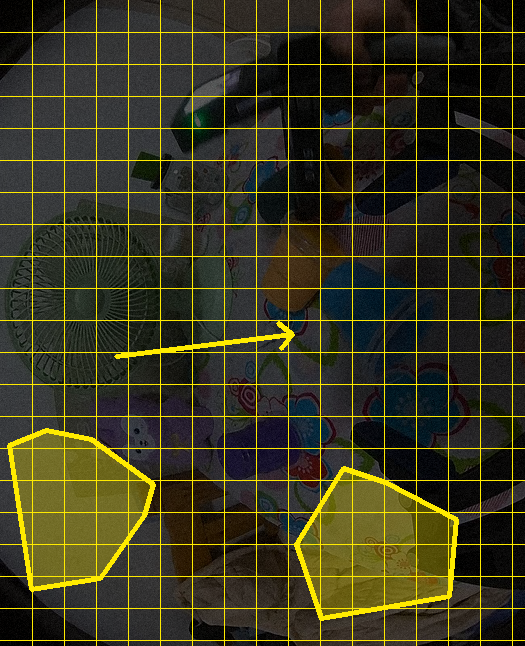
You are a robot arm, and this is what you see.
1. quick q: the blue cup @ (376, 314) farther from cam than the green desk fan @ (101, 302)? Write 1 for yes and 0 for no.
0
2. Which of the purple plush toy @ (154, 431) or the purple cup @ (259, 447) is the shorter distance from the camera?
the purple cup
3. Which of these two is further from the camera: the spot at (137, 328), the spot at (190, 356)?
the spot at (190, 356)
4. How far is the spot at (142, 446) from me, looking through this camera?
32.6cm
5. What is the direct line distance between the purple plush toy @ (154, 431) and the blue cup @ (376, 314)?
37.5cm
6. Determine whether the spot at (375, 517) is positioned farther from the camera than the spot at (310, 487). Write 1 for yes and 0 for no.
0
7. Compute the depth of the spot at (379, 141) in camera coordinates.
20.6cm
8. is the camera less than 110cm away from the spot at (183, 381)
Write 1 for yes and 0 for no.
1
